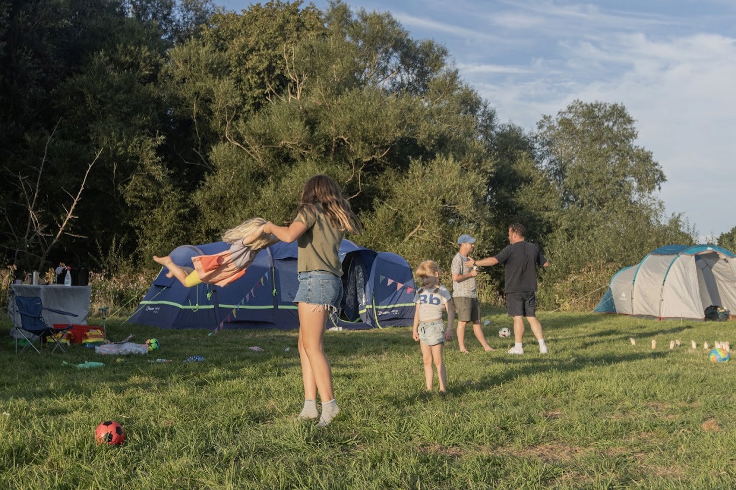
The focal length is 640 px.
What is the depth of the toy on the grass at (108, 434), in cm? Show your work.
Edges: (95, 432), (124, 432)
Real span ≈ 16.7 cm
Apparent span = 124 − 95 = 29 px
Distance = focal length × real span ÷ apparent span = 640 × 16.7 ÷ 29 = 368.6 cm
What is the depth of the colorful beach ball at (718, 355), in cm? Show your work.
Edges: (708, 355), (730, 355)
Real span ≈ 26.2 cm
Apparent span = 730 − 708 = 22 px
Distance = focal length × real span ÷ apparent span = 640 × 26.2 ÷ 22 = 762.2 cm
